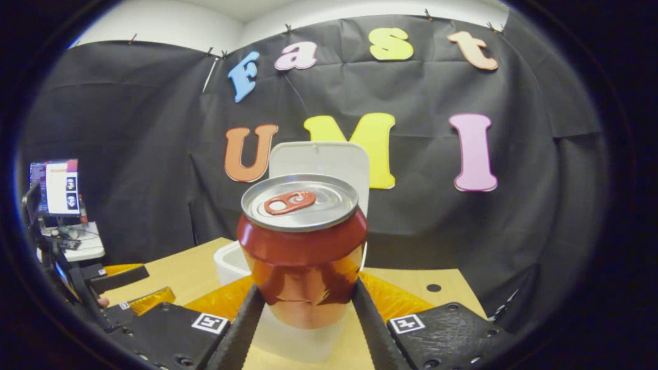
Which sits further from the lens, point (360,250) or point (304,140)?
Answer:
Point (304,140).
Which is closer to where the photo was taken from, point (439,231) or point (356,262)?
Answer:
Point (356,262).
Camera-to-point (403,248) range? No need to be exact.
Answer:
642 mm.
